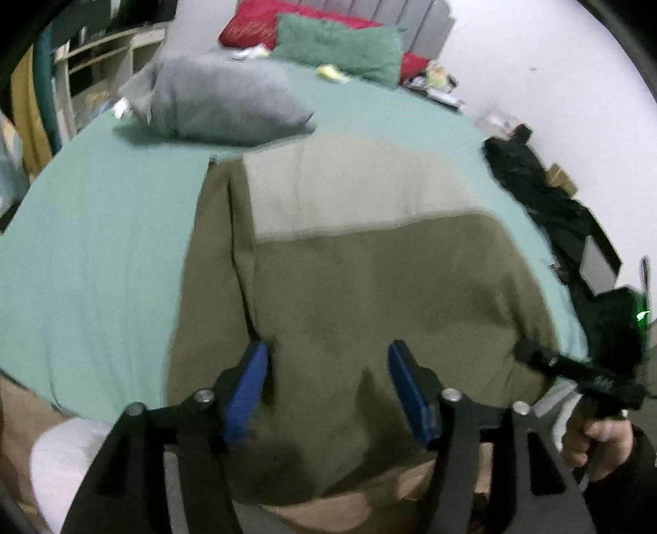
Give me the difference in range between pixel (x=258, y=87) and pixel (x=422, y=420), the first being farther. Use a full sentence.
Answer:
The distance from the camera to pixel (x=258, y=87) exceeds that to pixel (x=422, y=420) by 19.3 centimetres.
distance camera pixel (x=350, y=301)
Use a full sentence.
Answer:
Pixel (x=350, y=301) is at a depth of 17.4 centimetres.
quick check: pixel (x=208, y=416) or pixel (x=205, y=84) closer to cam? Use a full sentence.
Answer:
Of the two, pixel (x=208, y=416) and pixel (x=205, y=84), the one nearest the camera is pixel (x=208, y=416).
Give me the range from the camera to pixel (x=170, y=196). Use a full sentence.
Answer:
Pixel (x=170, y=196) is at a depth of 24.1 centimetres.
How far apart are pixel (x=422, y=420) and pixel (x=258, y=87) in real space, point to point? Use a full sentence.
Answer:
The distance separating pixel (x=422, y=420) and pixel (x=258, y=87) is roughly 37.8 centimetres.
